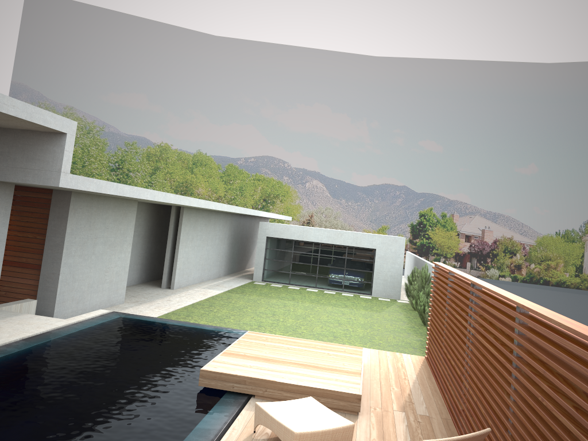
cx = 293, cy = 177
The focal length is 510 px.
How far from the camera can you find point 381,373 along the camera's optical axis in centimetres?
789

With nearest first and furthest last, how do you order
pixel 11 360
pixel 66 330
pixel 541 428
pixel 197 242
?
1. pixel 541 428
2. pixel 11 360
3. pixel 66 330
4. pixel 197 242

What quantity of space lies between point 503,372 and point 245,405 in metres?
3.22

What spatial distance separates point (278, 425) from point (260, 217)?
26.3 metres

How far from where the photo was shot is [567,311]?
29609 mm

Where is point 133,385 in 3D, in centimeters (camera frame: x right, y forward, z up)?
(-196, 619, -253)

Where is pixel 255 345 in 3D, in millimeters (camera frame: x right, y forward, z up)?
(-585, 7775, -2575)

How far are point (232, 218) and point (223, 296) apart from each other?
723 cm

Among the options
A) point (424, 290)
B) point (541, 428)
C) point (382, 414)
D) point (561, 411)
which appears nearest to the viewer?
point (561, 411)

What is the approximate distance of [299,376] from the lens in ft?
21.1

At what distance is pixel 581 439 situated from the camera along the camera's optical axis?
2.64 meters

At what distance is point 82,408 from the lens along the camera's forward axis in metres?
5.34

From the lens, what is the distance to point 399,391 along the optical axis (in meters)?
7.09

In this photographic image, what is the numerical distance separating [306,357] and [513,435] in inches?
157

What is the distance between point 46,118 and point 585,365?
793 centimetres

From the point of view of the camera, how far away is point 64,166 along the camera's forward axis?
867 cm

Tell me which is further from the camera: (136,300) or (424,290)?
(424,290)

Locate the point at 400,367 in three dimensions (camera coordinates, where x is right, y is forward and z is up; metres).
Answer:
(1.75, 8.35, -3.12)

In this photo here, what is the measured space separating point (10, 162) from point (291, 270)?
1635 centimetres

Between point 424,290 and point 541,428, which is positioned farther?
point 424,290

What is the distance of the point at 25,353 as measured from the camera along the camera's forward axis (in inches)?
275

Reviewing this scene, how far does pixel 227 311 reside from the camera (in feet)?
49.5

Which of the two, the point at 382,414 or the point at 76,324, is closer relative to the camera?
the point at 382,414
